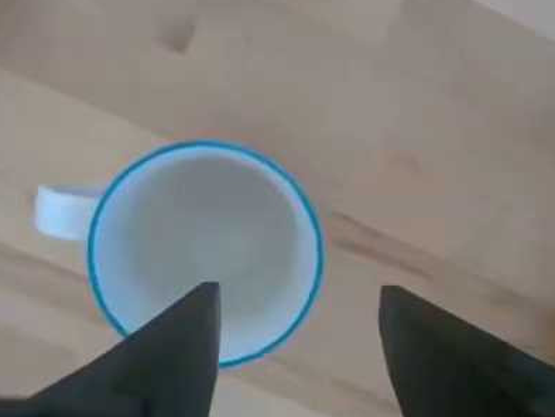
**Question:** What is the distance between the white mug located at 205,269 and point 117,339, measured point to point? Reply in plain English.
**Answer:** Roughly 13.0 centimetres in a straight line.

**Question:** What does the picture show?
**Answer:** An empty white mug with a blue rim is seen from above on a light wooden surface, with two dark gripper fingers at the bottom of the view.

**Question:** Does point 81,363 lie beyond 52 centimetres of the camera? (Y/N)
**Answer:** N

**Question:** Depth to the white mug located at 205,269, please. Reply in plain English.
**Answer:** 18.0 centimetres from the camera.

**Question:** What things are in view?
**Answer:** A mug, a wooden surface, gripper fingers

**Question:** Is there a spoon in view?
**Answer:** No, there's no spoon.

